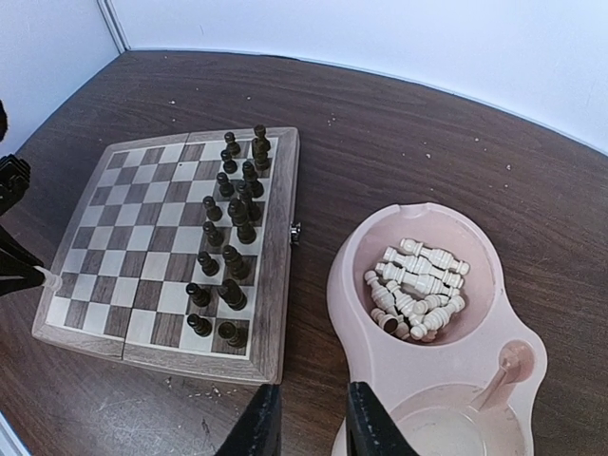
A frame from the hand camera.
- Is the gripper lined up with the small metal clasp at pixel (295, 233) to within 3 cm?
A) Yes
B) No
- B
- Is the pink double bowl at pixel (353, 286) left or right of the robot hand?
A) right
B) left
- A
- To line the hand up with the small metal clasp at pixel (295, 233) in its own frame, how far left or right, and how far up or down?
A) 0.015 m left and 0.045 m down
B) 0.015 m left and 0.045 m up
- A
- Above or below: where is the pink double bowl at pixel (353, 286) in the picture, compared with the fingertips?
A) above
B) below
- A
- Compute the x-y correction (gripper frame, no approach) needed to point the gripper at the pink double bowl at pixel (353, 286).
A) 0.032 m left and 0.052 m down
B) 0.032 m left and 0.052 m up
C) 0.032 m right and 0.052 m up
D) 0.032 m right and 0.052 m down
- D
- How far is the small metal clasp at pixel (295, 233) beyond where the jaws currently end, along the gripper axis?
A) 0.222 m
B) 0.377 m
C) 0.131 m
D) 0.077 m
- A
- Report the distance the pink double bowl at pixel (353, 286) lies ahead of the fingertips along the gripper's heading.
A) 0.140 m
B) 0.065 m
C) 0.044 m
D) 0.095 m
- A
